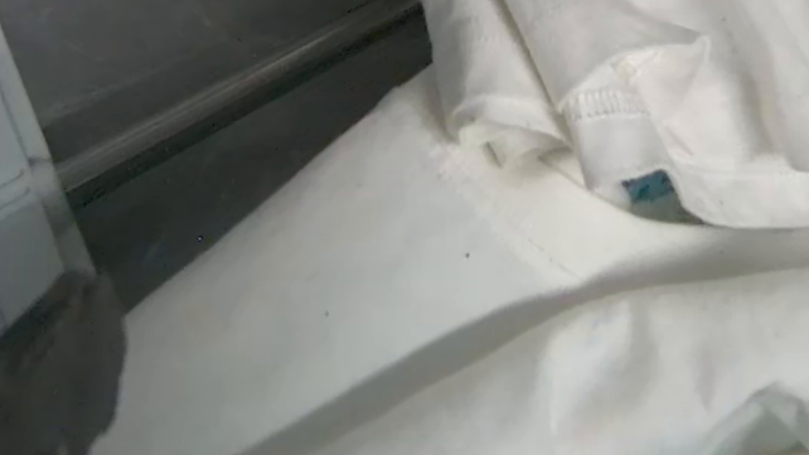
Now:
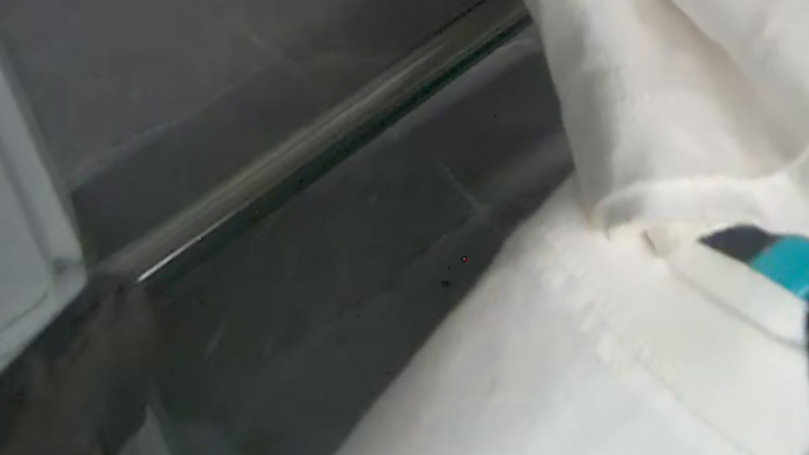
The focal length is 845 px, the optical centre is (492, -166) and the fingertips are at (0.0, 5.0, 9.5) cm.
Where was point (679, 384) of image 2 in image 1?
[499, 201]
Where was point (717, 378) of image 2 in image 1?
[530, 201]
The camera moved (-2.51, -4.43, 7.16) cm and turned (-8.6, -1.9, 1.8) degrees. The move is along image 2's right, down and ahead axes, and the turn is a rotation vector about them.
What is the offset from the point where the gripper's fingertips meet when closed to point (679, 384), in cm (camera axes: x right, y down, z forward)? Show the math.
Same point in image 1: (499, 201)
Lens distortion: small
With the camera's turn undone = (499, 201) rotated by (8.6, 1.9, -1.8) degrees = (535, 58)
Shift in y = 58 - 384 = -326 px
Pixels from centre = 58 - (-166) = 224 px
Depth = (focal length · move down - pixels from centre · move ahead) / shift = (845 · (-4.43) - 224 · 7.16) / (-326) = (-3743.35 - 1603.84) / (-326) = -5347.19 / (-326) = 16.4 cm
Right of the camera ≈ 3.7 cm
Down from the camera ≈ 10.0 cm
Offset = (right, down, depth) - fingertips = (3.7, 10.0, 16.4) - (0.0, 5.0, 9.5) = (3.7, 5.0, 6.9) cm
Between the fingers? no
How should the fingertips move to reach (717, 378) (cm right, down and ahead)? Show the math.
Same point in image 1: (530, 201)
Lens distortion: small
With the camera's turn undone = (530, 201) rotated by (8.6, 1.9, -1.8) degrees = (565, 57)
Shift in y = 57 - 378 = -321 px
Pixels from centre = 57 - (-166) = 223 px
Depth = (focal length · move down - pixels from centre · move ahead) / shift = (845 · (-4.43) - 223 · 7.16) / (-321) = (-3743.35 - 1596.68) / (-321) = -5340.03 / (-321) = 16.6 cm
Right of the camera ≈ 4.5 cm
Down from the camera ≈ 10.0 cm
Offset = (right, down, depth) - fingertips = (4.5, 10.0, 16.6) - (0.0, 5.0, 9.5) = (4.5, 5.0, 7.1) cm
Between the fingers? no
